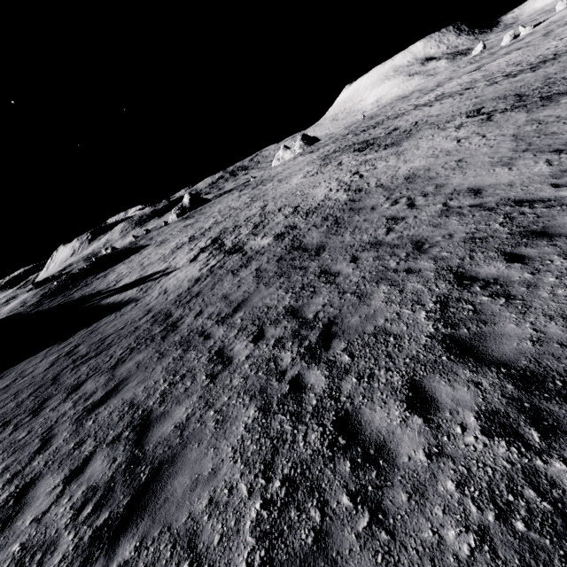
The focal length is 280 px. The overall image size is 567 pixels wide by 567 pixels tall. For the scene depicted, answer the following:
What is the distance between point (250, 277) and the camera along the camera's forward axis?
1176cm

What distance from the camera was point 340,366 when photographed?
4965 millimetres

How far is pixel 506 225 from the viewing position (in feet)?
23.6

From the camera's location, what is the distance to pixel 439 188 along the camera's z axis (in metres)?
11.7

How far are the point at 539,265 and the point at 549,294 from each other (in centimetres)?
105

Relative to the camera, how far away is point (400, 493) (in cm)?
290

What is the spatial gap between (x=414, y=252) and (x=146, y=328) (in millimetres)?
10000

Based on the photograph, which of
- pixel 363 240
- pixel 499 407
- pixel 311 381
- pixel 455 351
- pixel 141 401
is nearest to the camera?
pixel 499 407

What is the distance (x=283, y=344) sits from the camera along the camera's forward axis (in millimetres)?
6344

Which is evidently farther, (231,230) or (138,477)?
(231,230)

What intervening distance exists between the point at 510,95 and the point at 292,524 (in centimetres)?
3016

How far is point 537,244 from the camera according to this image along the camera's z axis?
5.93 metres

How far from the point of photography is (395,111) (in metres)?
60.4

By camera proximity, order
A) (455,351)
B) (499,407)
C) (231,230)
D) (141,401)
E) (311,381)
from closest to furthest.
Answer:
(499,407)
(455,351)
(311,381)
(141,401)
(231,230)

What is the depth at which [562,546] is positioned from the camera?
7.20 feet

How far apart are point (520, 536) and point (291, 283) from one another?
7.56m

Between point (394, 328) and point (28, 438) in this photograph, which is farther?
point (28, 438)

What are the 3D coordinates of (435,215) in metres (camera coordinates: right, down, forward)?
(5.13, -2.29, 9.58)

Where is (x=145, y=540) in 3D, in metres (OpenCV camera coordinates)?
(-1.66, 3.11, 3.42)

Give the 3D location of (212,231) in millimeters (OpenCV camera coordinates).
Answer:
(-7649, -5559, 30406)

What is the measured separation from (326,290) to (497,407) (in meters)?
4.97

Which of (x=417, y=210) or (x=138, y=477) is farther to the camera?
(x=417, y=210)

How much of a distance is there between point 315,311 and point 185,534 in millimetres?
4801
